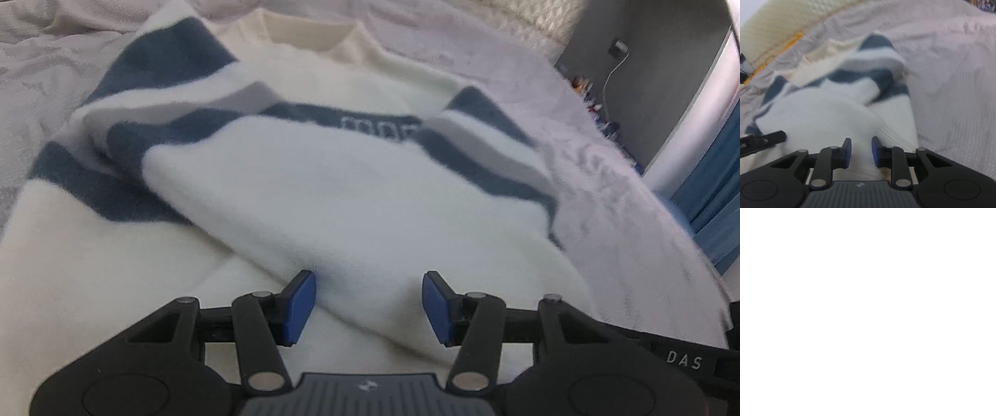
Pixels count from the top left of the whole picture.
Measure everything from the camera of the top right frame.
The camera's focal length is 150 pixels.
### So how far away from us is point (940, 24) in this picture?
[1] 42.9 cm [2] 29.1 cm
1

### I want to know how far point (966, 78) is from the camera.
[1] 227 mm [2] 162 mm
1

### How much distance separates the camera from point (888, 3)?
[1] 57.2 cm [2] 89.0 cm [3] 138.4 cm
1

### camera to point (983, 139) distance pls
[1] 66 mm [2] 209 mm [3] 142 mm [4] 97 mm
3

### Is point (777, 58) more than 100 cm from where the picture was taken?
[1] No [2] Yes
1

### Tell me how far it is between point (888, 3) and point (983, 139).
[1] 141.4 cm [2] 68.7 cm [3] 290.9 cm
2

